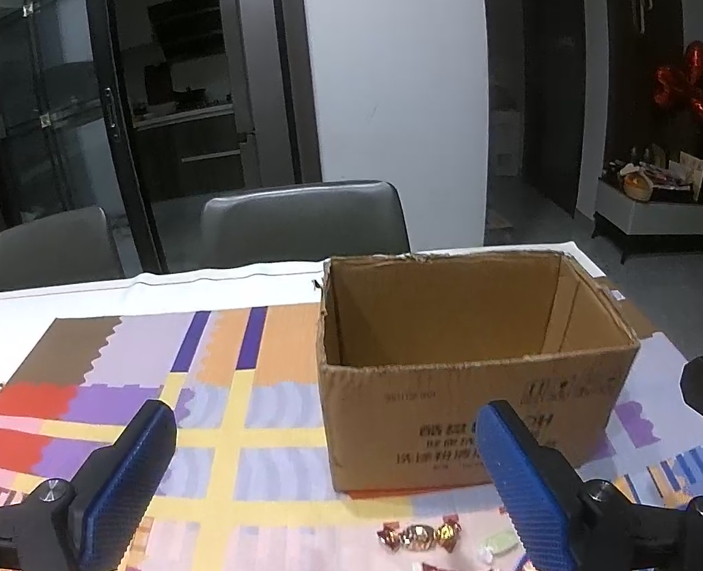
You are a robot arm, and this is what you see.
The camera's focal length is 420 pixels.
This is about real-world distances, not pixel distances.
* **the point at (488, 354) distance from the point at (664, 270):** 231 cm
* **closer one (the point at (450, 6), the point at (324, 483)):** the point at (324, 483)
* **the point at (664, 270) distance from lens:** 197 cm
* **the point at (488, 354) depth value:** 43 cm
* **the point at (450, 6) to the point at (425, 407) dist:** 132 cm
